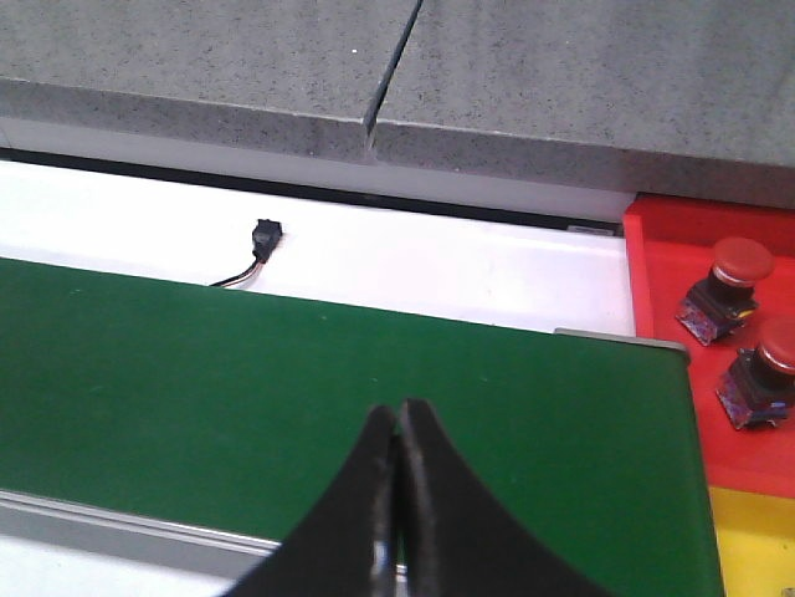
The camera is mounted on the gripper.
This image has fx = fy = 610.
Would the yellow tray located at (x=754, y=525) be on the left or right hand side of a person looking over the camera's shoulder?
right
To measure how far the red button located at (x=743, y=260) is from the gripper, holding the tape's zero end at the red button located at (x=743, y=260), which way would the tape run as seen from the camera, left or right?
left
If someone slid the red button located at (x=743, y=260) farther out on the gripper's same side, would it move left or right as seen by the camera?
right
